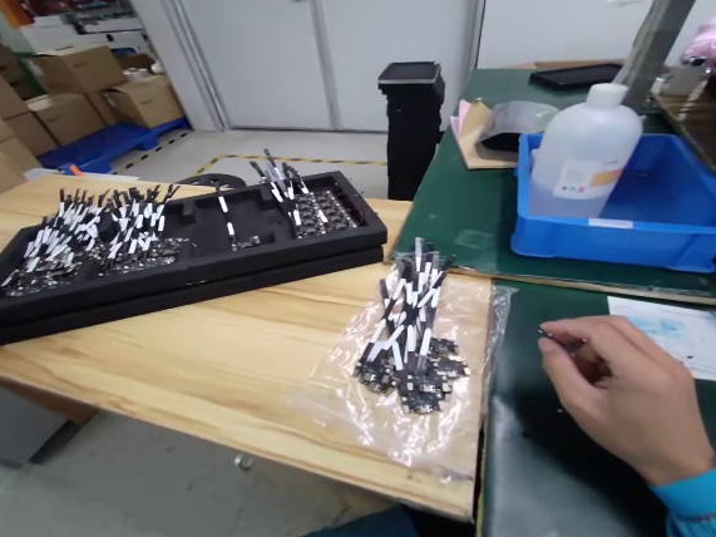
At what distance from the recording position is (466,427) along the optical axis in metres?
0.365

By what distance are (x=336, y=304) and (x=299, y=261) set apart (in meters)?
0.082

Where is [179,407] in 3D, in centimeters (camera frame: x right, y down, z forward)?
(-17.0, 17.1, 39.7)

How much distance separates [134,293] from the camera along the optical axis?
1.511 ft

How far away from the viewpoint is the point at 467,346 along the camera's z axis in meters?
0.420

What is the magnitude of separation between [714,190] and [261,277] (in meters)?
0.540

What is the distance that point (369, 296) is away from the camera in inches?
18.94

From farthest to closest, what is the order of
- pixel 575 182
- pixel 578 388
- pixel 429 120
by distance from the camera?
pixel 429 120 > pixel 575 182 > pixel 578 388

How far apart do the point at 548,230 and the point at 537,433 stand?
0.872ft

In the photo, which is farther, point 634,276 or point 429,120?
point 429,120

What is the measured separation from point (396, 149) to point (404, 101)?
184 millimetres

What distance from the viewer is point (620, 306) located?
1.474ft

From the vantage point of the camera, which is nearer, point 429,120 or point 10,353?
point 10,353

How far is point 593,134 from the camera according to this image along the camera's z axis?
0.416 m

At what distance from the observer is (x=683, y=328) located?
0.425m

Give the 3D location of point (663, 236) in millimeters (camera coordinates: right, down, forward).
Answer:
(320, -46, 428)

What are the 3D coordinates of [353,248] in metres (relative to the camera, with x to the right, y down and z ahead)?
(-0.007, -0.034, 0.491)

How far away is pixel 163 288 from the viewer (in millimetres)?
466

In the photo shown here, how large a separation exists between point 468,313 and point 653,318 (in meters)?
0.185

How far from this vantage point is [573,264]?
47.8 centimetres

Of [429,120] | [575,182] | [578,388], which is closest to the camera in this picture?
[578,388]

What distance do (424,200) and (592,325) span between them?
0.368 meters
